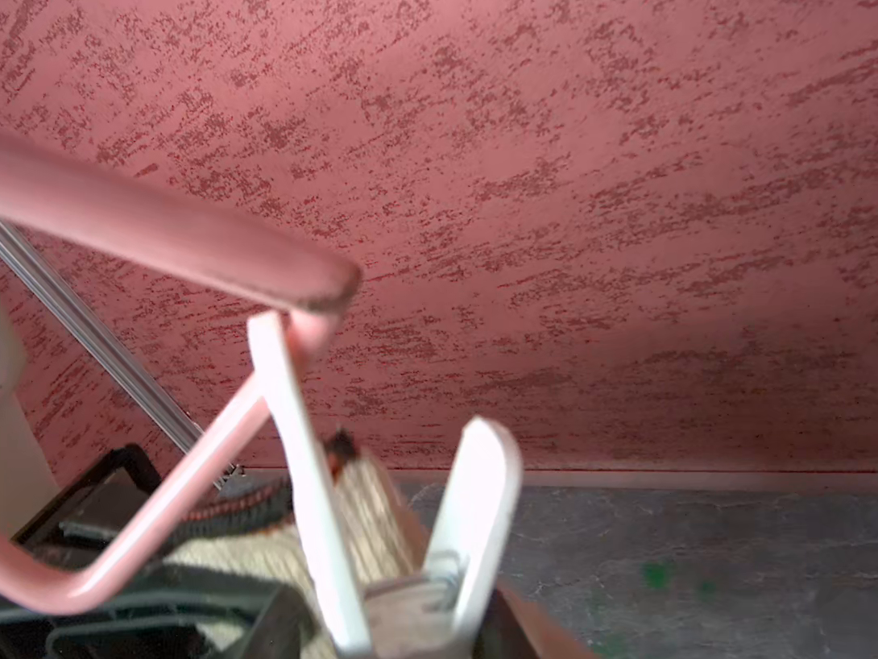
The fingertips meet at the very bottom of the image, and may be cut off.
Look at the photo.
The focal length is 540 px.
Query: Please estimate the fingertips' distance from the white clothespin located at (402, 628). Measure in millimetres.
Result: 17 millimetres
